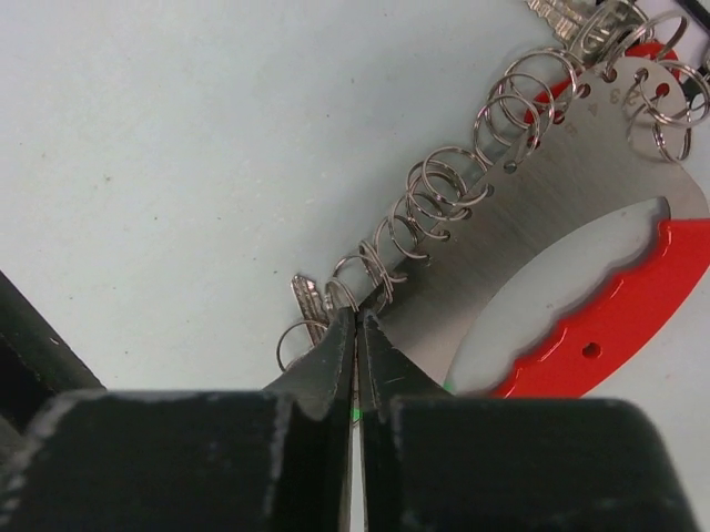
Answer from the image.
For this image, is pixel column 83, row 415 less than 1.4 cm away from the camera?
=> no
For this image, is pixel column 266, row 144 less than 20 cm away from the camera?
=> yes
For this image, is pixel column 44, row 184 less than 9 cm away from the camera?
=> no
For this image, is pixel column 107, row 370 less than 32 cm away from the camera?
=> yes
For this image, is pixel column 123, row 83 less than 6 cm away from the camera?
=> no
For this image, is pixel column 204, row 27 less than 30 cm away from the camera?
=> yes
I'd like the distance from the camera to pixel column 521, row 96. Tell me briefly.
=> Its depth is about 14.1 cm.
